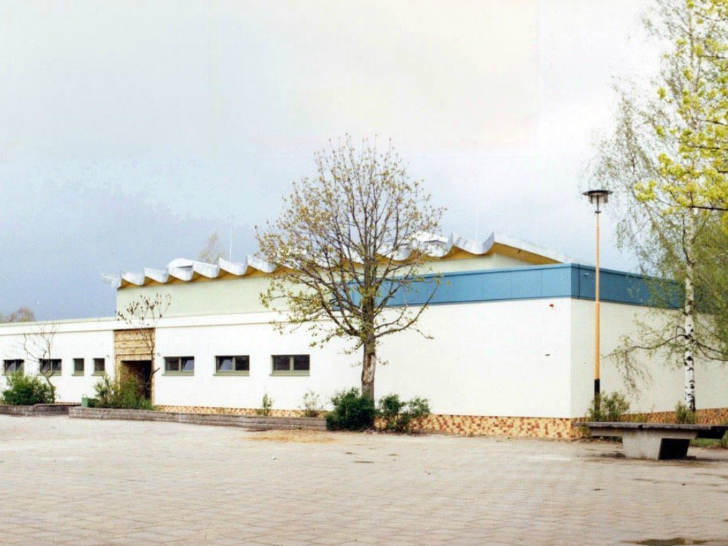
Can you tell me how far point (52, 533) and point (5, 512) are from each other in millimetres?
1691

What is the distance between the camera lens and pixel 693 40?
25258 mm

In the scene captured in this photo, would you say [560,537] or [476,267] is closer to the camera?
[560,537]

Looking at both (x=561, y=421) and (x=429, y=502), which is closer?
(x=429, y=502)

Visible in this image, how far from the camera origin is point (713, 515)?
10860 mm

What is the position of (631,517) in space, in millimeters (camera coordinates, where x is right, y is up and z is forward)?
(2916, -2662, 10671)

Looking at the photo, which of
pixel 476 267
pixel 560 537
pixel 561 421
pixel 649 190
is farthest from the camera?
pixel 476 267

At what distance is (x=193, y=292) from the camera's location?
4046cm

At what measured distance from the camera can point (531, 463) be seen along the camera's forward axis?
17.8 metres

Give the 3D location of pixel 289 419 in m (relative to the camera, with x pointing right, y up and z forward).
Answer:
(-2.18, -4.31, 28.75)

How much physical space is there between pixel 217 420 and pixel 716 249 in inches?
622

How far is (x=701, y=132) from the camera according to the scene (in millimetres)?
13839

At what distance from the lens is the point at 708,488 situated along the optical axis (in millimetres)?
13845

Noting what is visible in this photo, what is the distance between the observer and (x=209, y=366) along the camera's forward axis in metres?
36.3

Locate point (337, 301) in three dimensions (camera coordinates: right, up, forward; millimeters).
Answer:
(-765, -839, 28576)

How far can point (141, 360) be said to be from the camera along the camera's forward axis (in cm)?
4057

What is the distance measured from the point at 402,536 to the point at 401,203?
19.4m

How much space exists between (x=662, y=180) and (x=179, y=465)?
574 inches

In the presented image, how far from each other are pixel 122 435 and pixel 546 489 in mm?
15013

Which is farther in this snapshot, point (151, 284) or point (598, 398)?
point (151, 284)

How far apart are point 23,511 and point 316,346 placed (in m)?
21.0

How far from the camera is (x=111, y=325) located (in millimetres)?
40824

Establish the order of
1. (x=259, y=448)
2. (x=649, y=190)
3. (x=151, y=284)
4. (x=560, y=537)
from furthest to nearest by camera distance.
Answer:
(x=151, y=284) > (x=259, y=448) > (x=649, y=190) > (x=560, y=537)
